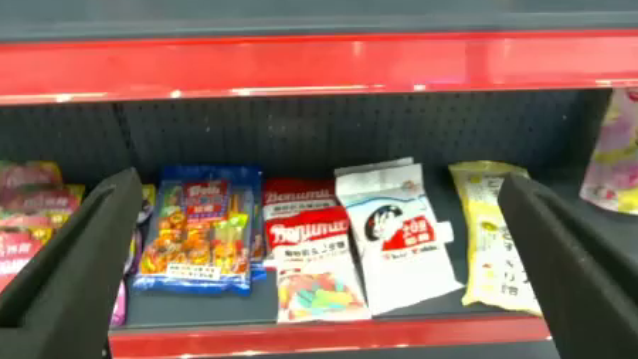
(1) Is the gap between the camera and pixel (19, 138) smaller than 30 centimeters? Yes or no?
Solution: No
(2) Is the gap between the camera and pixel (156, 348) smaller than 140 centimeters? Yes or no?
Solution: Yes
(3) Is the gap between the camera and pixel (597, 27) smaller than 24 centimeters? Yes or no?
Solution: No
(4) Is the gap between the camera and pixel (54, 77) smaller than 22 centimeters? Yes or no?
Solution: No
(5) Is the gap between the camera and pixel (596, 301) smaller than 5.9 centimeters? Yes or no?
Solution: No
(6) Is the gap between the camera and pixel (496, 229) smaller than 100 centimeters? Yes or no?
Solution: Yes
